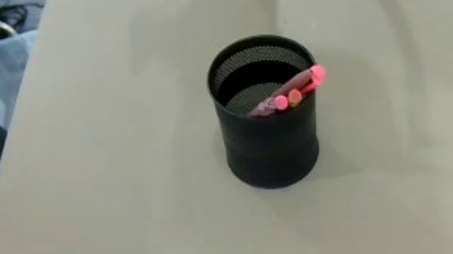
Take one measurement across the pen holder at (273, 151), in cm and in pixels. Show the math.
Actual size ~ 12.3 cm
Opposite edges: (259, 36), (267, 186)
Size in the image = sqrt((267 - 259)**2 + (186 - 36)**2) = 150 px
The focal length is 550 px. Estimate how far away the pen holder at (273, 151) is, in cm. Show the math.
Depth = focal length * actual size / size in the image = 550 * 12.3 / 150 = 45.1 cm
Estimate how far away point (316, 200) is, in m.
0.45
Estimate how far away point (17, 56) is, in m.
1.79
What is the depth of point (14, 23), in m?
2.10
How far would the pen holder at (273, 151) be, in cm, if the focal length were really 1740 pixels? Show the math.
Depth = focal length * actual size / size in the image = 1740 * 12.3 / 150 = 142.7 cm
